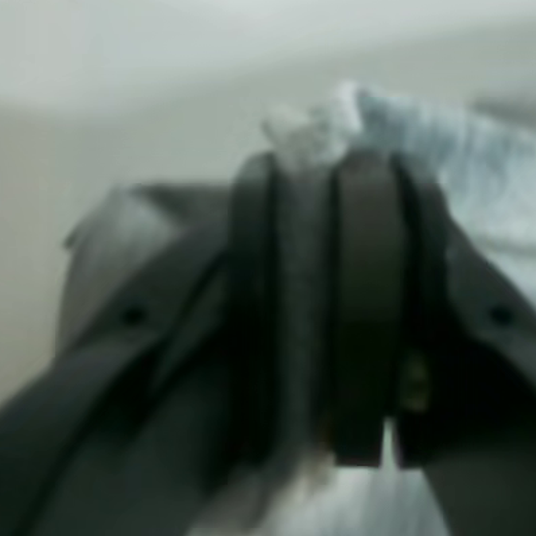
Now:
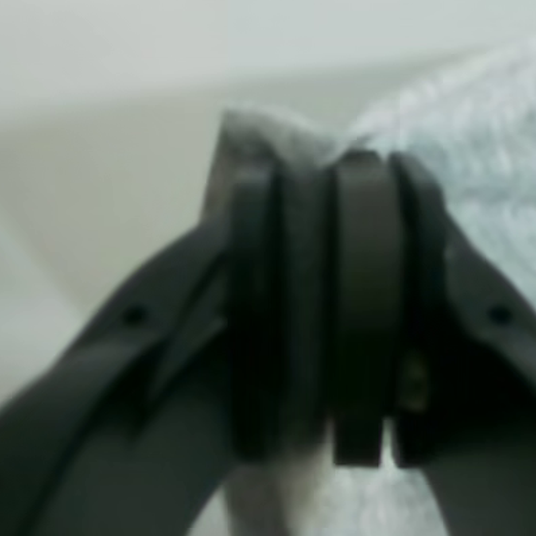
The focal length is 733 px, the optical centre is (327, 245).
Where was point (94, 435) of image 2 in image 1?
on the gripper
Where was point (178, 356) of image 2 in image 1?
on the gripper
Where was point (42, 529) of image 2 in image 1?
on the gripper
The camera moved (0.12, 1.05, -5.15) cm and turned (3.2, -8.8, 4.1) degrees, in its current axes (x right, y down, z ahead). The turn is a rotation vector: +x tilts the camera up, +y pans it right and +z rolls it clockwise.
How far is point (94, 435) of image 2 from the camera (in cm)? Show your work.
In image 1: it moves with the camera, so can't triangulate
Estimated depth ≈ 6.8 cm
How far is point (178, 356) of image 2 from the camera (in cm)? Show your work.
In image 1: it moves with the camera, so can't triangulate
Estimated depth ≈ 8.2 cm
